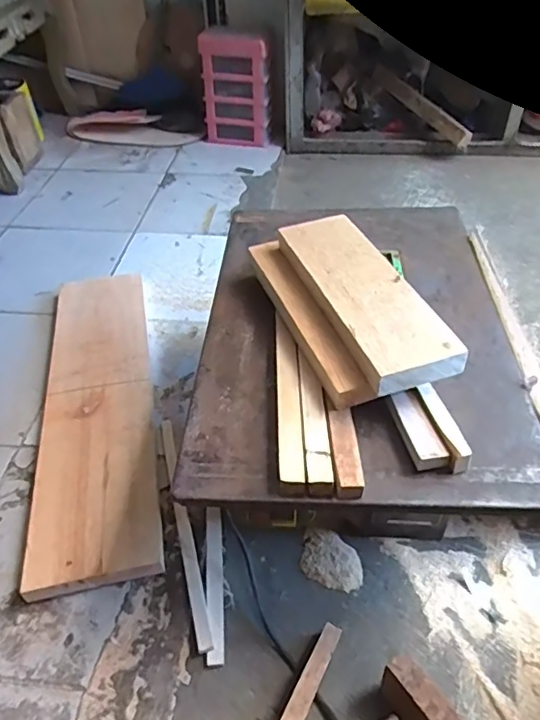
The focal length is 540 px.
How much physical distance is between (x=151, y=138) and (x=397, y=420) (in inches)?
53.16

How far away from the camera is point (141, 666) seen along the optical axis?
1.923 feet

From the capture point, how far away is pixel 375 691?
1.835 ft

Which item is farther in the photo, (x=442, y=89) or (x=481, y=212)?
(x=442, y=89)

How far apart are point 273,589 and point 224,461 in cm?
24.4

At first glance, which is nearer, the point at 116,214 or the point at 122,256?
the point at 122,256

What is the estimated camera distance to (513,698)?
55.1cm

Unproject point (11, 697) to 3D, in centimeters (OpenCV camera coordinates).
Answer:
(-26.7, 34.9, 56.0)

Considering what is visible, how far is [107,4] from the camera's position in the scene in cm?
147.8

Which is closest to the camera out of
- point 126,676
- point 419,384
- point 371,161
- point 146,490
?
point 419,384

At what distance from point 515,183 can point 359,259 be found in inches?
37.79

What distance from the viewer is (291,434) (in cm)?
48.3

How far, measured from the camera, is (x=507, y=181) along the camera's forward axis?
133.7 centimetres

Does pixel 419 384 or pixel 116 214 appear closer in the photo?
pixel 419 384

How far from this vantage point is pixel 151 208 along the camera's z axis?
4.205 feet

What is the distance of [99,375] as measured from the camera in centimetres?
85.9

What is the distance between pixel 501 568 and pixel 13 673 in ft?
1.84

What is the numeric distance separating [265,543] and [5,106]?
126.0cm

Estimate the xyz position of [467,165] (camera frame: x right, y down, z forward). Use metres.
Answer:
(0.510, -0.504, 1.401)

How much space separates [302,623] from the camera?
618mm

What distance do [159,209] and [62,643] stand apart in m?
0.96

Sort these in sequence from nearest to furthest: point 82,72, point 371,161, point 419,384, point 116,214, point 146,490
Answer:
point 419,384 < point 146,490 < point 116,214 < point 371,161 < point 82,72

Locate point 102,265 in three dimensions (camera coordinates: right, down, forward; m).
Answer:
(-0.343, -0.194, 1.109)
